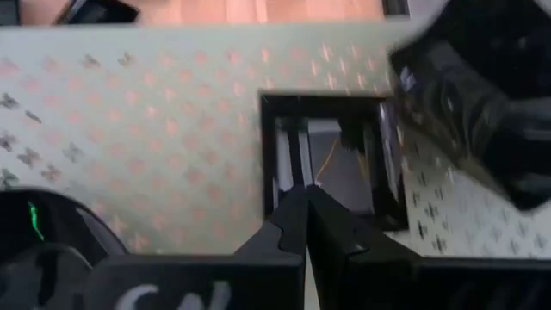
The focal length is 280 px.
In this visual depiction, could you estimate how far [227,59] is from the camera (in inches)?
5.30

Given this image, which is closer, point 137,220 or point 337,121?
point 137,220

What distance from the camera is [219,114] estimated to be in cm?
12.9

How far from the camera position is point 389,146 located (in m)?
0.140

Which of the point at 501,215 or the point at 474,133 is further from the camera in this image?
the point at 501,215

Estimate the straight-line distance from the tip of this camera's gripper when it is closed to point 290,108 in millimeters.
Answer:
48

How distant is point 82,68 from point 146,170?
0.055m

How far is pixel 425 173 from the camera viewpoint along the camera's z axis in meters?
0.141

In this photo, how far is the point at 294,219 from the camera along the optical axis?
0.075 meters

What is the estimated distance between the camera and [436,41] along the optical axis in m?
0.128

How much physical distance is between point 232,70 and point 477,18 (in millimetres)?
116

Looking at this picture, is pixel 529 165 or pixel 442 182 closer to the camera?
pixel 529 165

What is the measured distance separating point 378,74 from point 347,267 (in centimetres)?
11.5

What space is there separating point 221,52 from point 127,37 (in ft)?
0.143

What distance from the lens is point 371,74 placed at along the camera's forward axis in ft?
0.474

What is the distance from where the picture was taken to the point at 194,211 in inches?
4.75

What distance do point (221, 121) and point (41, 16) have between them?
0.925 feet

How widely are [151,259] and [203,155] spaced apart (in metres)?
0.093

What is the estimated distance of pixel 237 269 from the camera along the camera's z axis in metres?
0.034

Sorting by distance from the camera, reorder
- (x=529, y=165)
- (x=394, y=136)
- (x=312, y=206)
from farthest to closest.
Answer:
(x=394, y=136)
(x=529, y=165)
(x=312, y=206)

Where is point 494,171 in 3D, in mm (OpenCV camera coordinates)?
(90, 7, 114)

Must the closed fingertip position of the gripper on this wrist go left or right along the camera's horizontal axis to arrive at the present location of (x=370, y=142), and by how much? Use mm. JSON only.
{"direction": "right", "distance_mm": 37}

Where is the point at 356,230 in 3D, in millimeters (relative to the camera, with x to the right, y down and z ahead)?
(20, 19, 69)

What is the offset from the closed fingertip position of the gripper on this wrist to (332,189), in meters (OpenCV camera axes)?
(0.017, -0.002, 0.024)

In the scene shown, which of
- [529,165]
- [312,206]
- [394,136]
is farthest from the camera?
[394,136]

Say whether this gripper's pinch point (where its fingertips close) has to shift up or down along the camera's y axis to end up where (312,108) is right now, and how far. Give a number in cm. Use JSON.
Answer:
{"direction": "up", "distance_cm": 4.1}

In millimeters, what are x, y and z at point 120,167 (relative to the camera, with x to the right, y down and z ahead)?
(-66, 5, 119)
